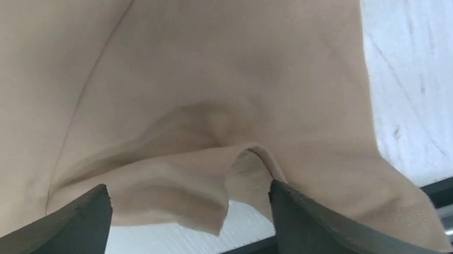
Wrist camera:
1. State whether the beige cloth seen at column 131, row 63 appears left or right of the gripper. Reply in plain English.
Should be left.
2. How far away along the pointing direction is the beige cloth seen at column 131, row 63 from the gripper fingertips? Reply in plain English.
57 millimeters from the fingertips.
